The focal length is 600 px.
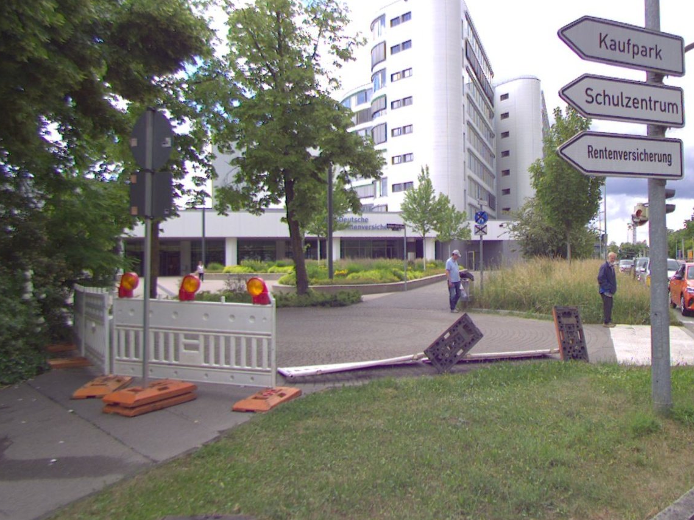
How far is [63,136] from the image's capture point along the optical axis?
1261 cm

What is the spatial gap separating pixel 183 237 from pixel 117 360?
5443 cm

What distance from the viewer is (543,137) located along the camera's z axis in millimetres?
23072

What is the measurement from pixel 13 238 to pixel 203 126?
39.7 feet

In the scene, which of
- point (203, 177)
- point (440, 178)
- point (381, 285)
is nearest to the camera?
point (203, 177)

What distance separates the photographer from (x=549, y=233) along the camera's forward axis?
39.1m

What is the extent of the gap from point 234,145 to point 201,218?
117 ft

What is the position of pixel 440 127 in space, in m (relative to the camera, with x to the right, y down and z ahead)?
(10.79, -14.55, 67.88)

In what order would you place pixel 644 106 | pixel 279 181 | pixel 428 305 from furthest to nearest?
pixel 279 181
pixel 428 305
pixel 644 106

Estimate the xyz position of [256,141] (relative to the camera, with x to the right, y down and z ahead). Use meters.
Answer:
(-2.73, -3.57, 19.33)

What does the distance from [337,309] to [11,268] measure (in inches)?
376

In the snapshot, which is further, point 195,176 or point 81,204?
point 195,176

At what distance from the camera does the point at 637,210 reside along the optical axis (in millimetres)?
10872

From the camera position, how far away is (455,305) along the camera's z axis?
695 inches

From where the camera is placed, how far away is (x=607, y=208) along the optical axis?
3955 centimetres

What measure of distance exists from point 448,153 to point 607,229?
30626mm

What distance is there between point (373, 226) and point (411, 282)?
3111 cm

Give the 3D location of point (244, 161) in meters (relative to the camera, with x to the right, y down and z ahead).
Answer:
(-3.57, -3.38, 22.14)

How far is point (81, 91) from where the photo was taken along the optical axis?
9804 mm

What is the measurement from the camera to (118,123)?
56.5 feet

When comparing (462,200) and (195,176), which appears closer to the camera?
(195,176)

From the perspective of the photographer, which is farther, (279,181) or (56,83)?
(279,181)

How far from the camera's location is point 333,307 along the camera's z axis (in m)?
18.9
